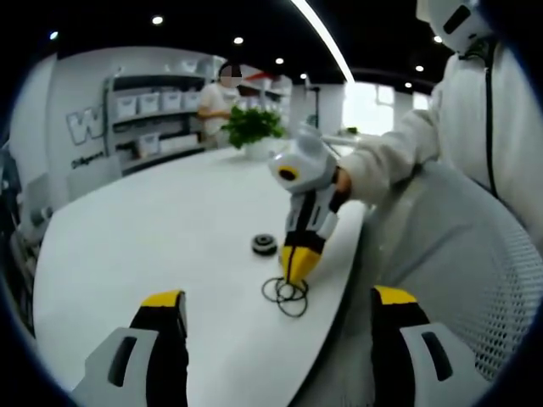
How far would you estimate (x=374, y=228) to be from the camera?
13.24 inches

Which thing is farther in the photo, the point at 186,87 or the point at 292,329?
the point at 186,87

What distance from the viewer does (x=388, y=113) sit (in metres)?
3.666

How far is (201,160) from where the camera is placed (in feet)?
3.294

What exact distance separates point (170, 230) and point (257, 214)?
7.92 inches

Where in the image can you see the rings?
(288, 295)

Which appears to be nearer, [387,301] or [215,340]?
[387,301]

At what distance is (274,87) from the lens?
3638 mm

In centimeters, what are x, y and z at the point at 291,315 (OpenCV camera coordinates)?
(1.9, 12.9, 18.7)

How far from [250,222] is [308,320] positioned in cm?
24.2

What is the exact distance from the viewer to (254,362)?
0.131m

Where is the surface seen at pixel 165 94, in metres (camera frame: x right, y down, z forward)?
(-1.351, -1.385, 1.575)

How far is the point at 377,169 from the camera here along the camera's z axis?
0.808 feet

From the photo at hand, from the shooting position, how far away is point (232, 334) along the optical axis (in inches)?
6.30

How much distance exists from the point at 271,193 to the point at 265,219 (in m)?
0.147

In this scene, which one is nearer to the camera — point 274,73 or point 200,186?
point 200,186

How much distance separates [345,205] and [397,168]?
214 millimetres

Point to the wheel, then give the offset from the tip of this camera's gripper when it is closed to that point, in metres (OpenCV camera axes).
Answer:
(265,244), offset (-0.020, 0.001, 0.171)

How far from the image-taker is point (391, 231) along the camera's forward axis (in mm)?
267
